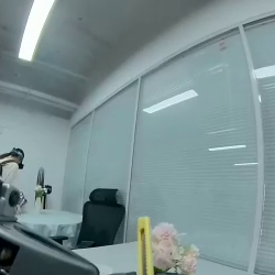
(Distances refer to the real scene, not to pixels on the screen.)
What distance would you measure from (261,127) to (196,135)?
0.432m

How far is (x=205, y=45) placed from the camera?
4.476ft

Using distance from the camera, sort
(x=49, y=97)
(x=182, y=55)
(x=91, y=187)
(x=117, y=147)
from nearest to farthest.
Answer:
(x=182, y=55) < (x=117, y=147) < (x=91, y=187) < (x=49, y=97)

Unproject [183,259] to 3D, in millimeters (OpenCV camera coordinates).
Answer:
(98, 248, 273)

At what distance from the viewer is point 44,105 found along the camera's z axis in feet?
11.528

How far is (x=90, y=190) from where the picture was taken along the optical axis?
2152 mm

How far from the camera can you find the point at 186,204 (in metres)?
1.019

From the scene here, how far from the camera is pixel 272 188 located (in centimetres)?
67.5

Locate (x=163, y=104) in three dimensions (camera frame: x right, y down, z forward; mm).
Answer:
(228, -305, 1524)

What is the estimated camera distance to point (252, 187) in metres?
0.750

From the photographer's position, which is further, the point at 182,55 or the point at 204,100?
the point at 182,55

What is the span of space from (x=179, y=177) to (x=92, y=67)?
9.762 ft

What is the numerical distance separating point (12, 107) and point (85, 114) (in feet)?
5.336

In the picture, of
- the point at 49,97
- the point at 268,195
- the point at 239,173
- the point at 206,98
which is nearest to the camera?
the point at 268,195

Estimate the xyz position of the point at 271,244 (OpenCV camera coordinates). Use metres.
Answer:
(0.680, 0.483, 0.561)

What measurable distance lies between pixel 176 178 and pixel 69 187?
2332 millimetres

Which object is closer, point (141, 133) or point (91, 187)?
point (141, 133)

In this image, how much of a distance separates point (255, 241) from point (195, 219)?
39.6cm

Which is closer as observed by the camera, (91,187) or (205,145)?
(205,145)

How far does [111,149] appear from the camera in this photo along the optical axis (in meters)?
1.991

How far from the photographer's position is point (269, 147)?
757mm

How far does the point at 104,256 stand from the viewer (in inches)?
29.09

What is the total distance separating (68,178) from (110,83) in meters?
1.855
